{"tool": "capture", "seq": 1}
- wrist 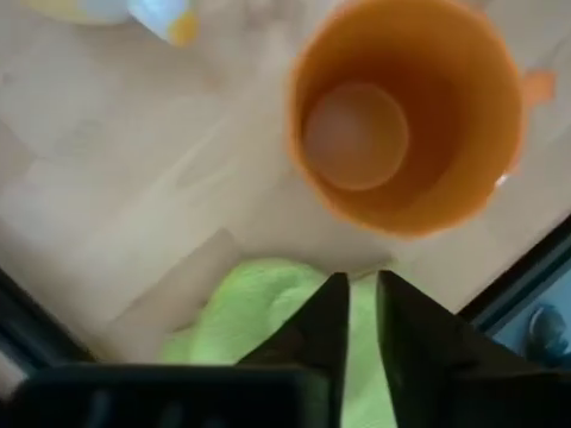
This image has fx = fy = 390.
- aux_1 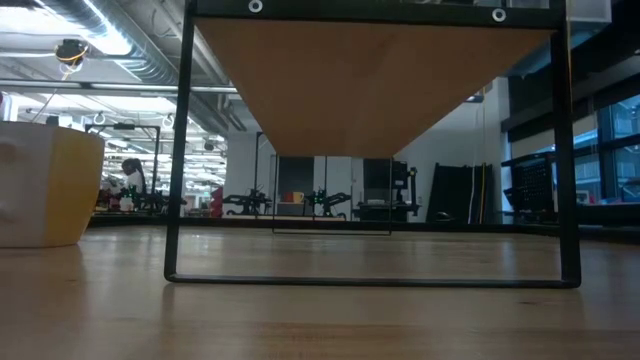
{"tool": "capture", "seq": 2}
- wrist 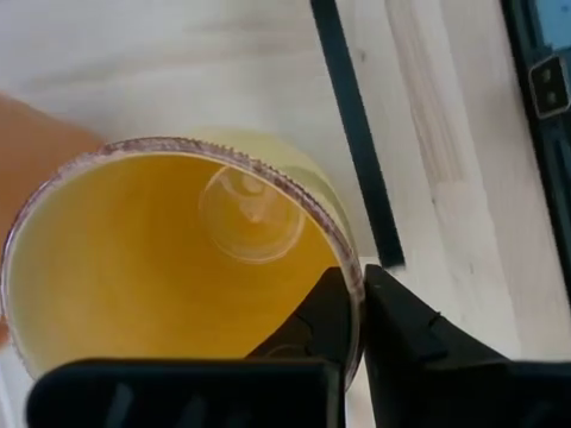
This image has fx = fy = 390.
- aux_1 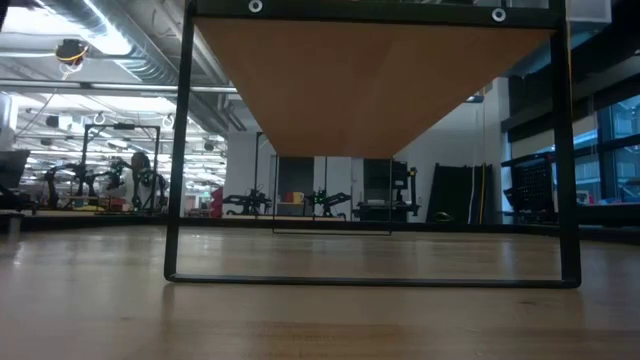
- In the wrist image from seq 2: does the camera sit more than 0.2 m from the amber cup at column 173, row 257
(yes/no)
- No.
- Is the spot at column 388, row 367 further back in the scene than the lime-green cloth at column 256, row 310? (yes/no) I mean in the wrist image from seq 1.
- No.
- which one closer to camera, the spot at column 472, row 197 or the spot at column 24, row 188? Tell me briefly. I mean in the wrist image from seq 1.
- Looks like the spot at column 472, row 197.
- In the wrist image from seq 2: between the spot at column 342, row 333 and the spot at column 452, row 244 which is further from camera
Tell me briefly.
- The spot at column 452, row 244 is the farther one.
